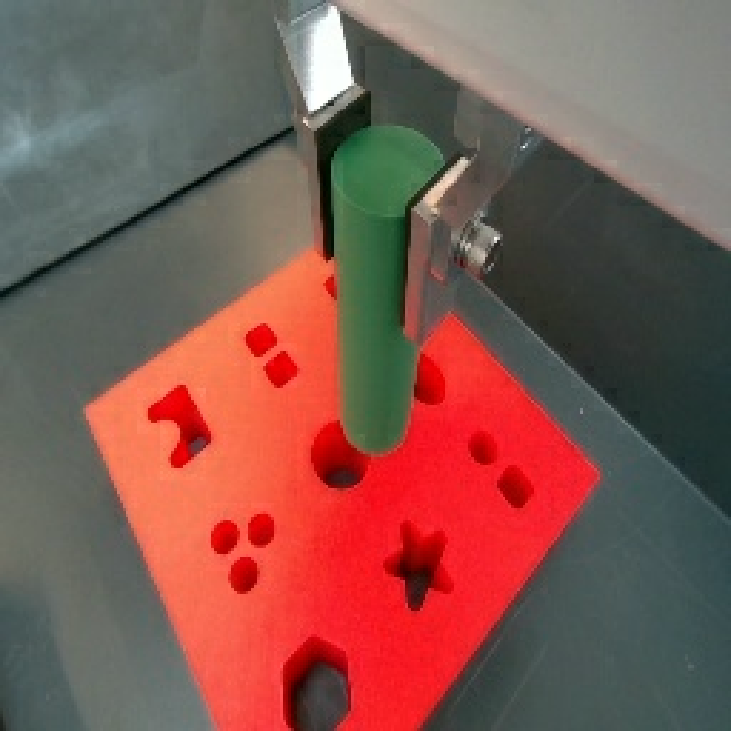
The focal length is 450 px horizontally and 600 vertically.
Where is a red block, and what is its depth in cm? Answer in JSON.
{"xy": [272, 549], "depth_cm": 24.1}
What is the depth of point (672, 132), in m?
0.06
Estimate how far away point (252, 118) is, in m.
0.47
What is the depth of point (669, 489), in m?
0.32
